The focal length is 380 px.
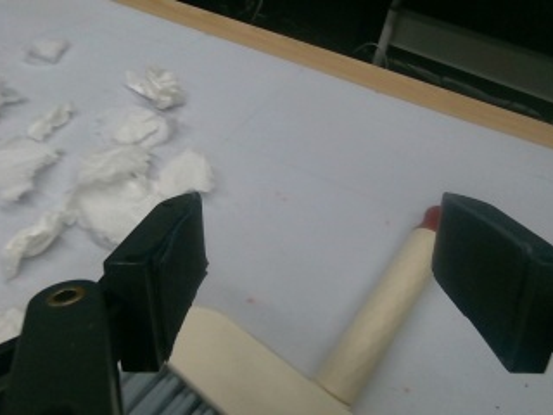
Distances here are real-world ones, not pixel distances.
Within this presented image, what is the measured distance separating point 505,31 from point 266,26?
1067 mm

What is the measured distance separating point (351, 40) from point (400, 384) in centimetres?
171.1

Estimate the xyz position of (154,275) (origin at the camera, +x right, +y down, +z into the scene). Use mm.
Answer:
(-22, 12, 69)

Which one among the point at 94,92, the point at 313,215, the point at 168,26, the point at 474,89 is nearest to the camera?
the point at 313,215

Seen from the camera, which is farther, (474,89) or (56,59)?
(474,89)

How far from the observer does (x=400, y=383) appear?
17.8 centimetres

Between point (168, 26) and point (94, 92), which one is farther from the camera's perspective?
point (168, 26)

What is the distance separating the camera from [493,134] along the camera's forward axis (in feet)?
1.096

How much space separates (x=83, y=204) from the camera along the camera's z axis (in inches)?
8.84

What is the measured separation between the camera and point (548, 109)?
139.8 centimetres

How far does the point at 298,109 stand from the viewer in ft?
1.091

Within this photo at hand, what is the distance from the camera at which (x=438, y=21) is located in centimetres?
139.9

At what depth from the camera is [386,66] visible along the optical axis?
1.566 metres

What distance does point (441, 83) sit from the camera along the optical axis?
5.073ft

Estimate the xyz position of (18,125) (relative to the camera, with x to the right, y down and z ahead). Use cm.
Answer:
(-18.9, -6.0, 28.0)

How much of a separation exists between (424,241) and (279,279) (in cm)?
9.8

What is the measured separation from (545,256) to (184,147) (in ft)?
0.823

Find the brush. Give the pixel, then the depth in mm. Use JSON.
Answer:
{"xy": [374, 319], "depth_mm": 194}
